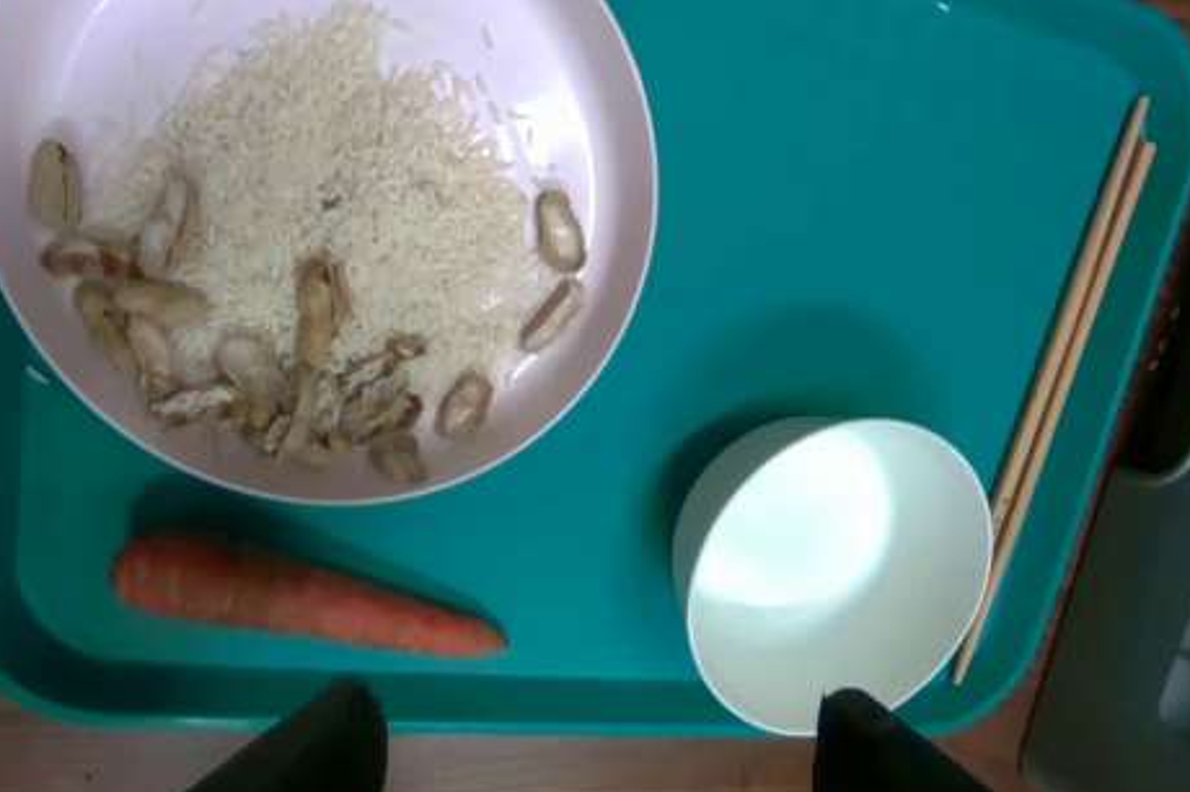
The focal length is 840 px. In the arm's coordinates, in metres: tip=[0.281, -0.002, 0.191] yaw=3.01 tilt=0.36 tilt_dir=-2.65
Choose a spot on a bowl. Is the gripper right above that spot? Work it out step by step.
Bowl: at (102, 29)
Where the gripper would land: (430, 387)
Error right in the picture ≈ -0.082 m
Error up in the picture ≈ 0.102 m
Picture right, in the arm's axes = (cos(yaw), sin(yaw)) = (cos(3.01), sin(3.01)) = (-0.991, 0.131)
Picture up, in the arm's axes = (-sin(yaw), cos(yaw)) = (-0.131, -0.991)
Move = error right · picture right + error up · picture up = -0.082 · (-0.991, 0.131) + 0.102 · (-0.131, -0.991) = (0.068, -0.112) m
Target = tip + move = (0.281, -0.002) + (0.068, -0.112) = (0.349, -0.114) m
Length of the move = √(0.068² + (-0.112)²) = 0.131 m
Lined up (within 0.02 m)? 0.131 ≥ 0.02, so no
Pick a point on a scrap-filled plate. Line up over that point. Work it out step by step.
Scrap-filled plate: at (309, 120)
Where the gripper would land: (430, 387)
Error right in the picture ≈ -0.031 m
Error up in the picture ≈ 0.081 m
Picture right, in the arm's axes = (cos(yaw), sin(yaw)) = (cos(3.01), sin(3.01)) = (-0.991, 0.131)
Picture up, in the arm's axes = (-sin(yaw), cos(yaw)) = (-0.131, -0.991)
Move = error right · picture right + error up · picture up = -0.031 · (-0.991, 0.131) + 0.081 · (-0.131, -0.991) = (0.020, -0.084) m
Target = tip + move = (0.281, -0.002) + (0.020, -0.084) = (0.301, -0.086) m
Length of the move = √(0.020² + (-0.084)²) = 0.086 m
Lined up before the move (within 0.02 m)? 0.086 ≥ 0.02, so no
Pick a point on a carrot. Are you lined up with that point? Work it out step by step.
Carrot: at (195, 578)
Where the gripper would land: (430, 387)
Error right in the picture ≈ -0.072 m
Error up in the picture ≈ -0.050 m
Picture right, in the arm's axes = (cos(yaw), sin(yaw)) = (cos(3.01), sin(3.01)) = (-0.991, 0.131)
Picture up, in the arm's axes = (-sin(yaw), cos(yaw)) = (-0.131, -0.991)
Move = error right · picture right + error up · picture up = -0.072 · (-0.991, 0.131) + (-0.050) · (-0.131, -0.991) = (0.078, 0.040) m
Target = tip + move = (0.281, -0.002) + (0.078, 0.040) = (0.359, 0.038) m
Length of the move = √(0.078² + 0.040²) = 0.088 m
Lined up (within 0.02 m)? 0.088 ≥ 0.02, so no
